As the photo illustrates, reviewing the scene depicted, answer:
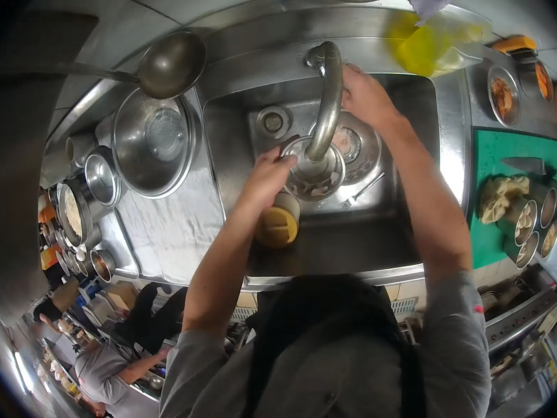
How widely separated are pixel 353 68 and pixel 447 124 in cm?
25.5

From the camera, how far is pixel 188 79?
0.27 metres

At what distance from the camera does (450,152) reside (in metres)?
0.35

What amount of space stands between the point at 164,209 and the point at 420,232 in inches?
22.79

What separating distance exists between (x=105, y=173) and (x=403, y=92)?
0.86m

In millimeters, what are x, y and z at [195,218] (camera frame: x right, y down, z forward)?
(-210, 25, 516)

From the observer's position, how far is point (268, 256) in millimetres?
699

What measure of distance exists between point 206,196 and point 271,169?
21.1 cm

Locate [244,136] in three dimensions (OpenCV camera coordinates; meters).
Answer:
(-0.113, -0.241, 0.676)

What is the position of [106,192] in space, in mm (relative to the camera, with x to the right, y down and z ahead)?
(-500, -44, 468)

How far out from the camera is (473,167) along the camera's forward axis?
33.2 cm

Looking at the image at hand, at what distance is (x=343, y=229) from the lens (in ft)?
2.75

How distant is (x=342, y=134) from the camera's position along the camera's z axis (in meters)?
0.61

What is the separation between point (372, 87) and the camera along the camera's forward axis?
285mm

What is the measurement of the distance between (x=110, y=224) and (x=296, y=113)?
79.3cm

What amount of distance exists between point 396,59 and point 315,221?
2.125ft

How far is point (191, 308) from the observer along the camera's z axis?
0.28 m

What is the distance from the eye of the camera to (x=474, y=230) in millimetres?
356
